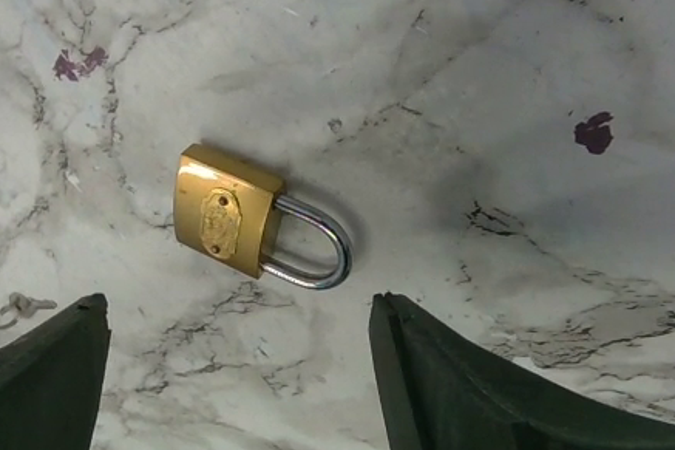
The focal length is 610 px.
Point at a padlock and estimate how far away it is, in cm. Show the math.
Position in the image: (229, 204)
Opposite edges: (176, 185), (350, 266)
Size in pixels = sqrt((350 - 176)**2 + (266 - 185)**2) = 192 px
Physical size ~ 5.8 cm
Distance = focal length * physical size / size in pixels = 610 * 5.8 / 192 = 18.4 cm
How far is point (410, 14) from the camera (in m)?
0.13
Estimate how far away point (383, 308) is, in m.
0.15
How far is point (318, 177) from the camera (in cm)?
17.2
